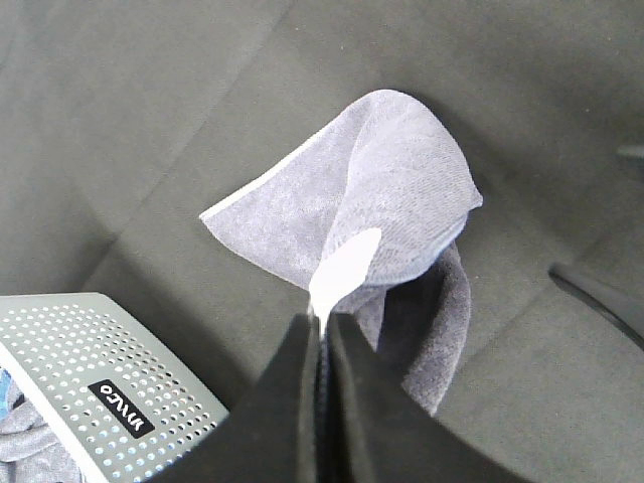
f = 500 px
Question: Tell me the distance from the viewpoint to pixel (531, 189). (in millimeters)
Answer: 355

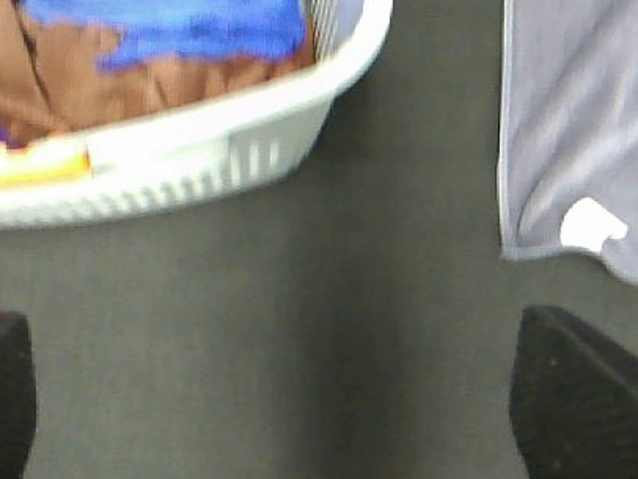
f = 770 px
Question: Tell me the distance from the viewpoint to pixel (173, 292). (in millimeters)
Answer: 448

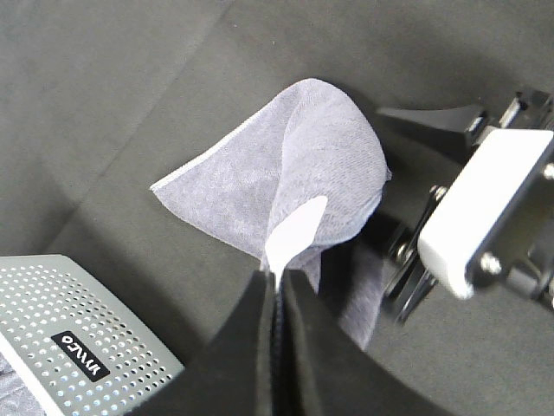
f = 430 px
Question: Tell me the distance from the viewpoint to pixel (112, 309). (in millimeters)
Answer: 446

